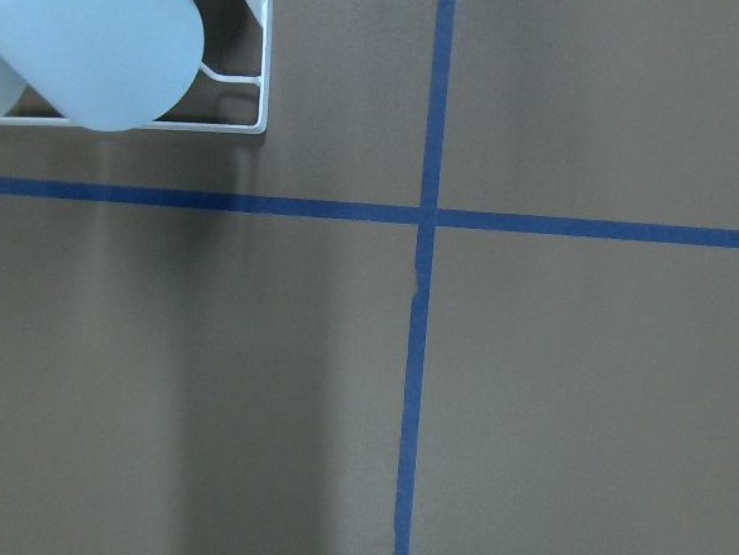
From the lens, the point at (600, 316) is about 32.8 centimetres away.
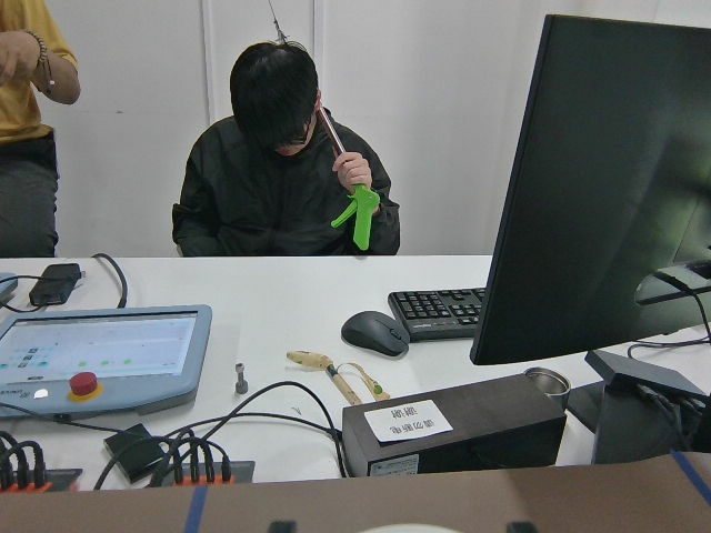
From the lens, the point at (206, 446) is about 48.9 centimetres away.
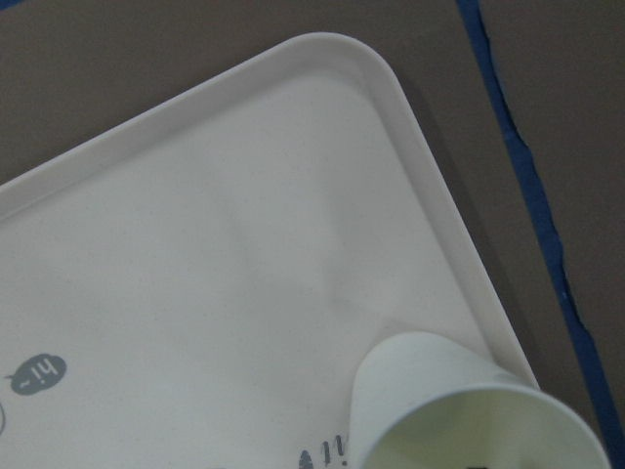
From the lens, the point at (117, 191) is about 20.3 centimetres away.
